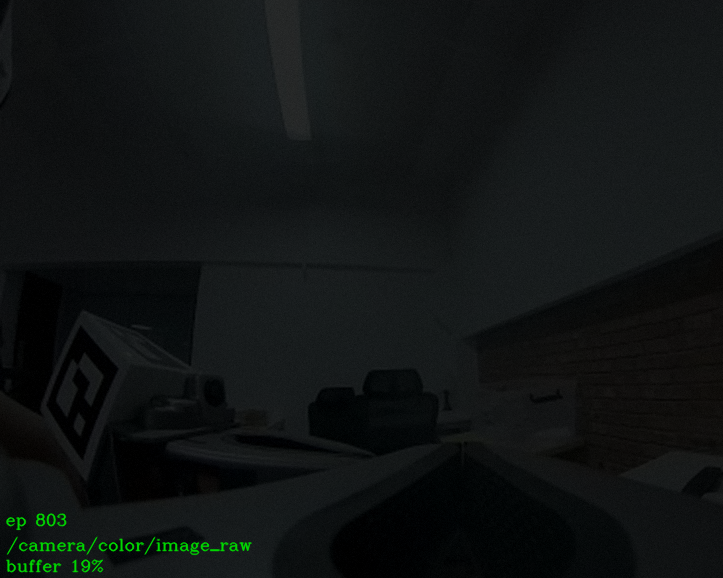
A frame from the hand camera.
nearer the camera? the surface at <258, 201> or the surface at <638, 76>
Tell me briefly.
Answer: The surface at <638, 76> is closer.
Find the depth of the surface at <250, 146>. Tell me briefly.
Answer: Roughly 2.96 meters from the viewpoint.
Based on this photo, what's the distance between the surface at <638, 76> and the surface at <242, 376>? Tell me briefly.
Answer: It comes to 3.21 meters.
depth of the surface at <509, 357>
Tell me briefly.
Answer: About 1.88 meters from the camera.
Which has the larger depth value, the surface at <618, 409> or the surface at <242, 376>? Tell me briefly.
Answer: The farther one is the surface at <242, 376>.
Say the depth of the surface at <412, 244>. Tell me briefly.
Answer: The depth is 2.94 meters.
